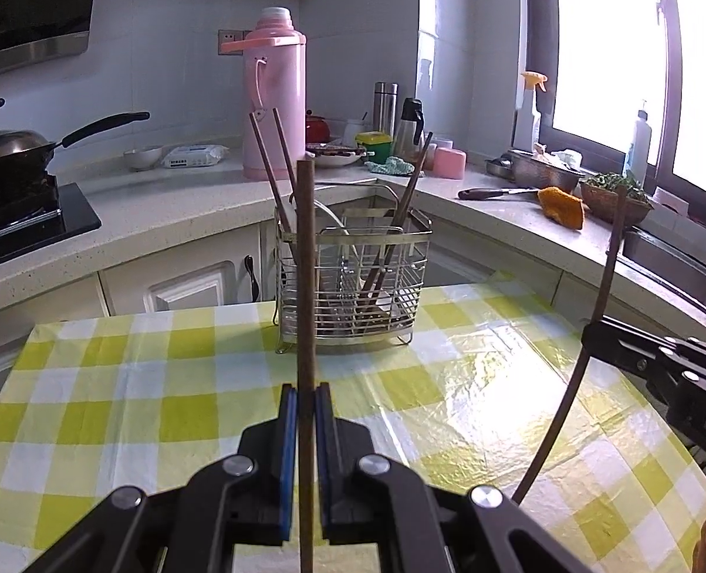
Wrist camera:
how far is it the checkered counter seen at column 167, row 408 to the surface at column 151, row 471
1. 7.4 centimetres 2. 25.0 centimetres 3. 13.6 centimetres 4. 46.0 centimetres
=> 1
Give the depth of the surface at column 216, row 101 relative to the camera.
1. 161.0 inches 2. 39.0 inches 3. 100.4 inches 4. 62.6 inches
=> 2
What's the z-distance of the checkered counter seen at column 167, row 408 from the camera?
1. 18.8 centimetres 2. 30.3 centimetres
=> 2
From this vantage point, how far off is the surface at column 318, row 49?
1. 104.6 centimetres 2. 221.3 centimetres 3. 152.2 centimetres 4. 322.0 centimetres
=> 1
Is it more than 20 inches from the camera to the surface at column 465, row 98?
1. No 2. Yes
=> 2
